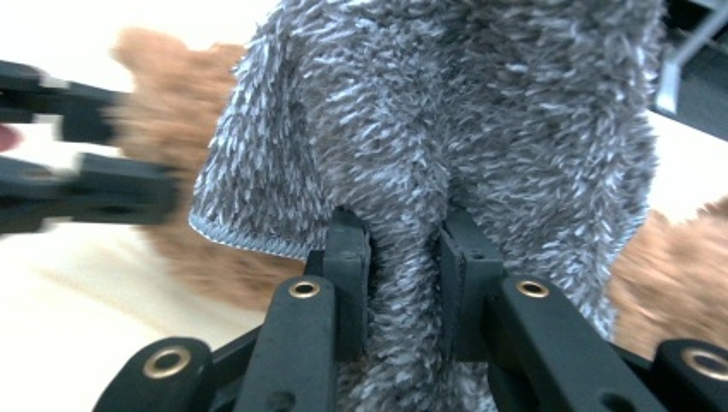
Question: What distance separates the point at (x=493, y=72) from the point at (x=265, y=55)? Answer in metres.
Answer: roughly 0.048 meters

Question: does the point at (x=533, y=356) sit closer to the lens than the point at (x=83, y=30) does
Answer: Yes.

Question: I'd like the distance from the camera to the point at (x=582, y=23). Answer in metres.
Answer: 0.070 meters, roughly.

Question: Which one is more in the foreground, the point at (x=689, y=119) or the point at (x=493, y=72)?
Answer: Closer: the point at (x=493, y=72)

Question: Of the point at (x=35, y=48) and the point at (x=265, y=55), which lies nearer to the camera?
Answer: The point at (x=265, y=55) is in front.

Question: what's the real distance the point at (x=533, y=356) to the point at (x=83, y=30)
Answer in metres.
Answer: roughly 0.407 meters

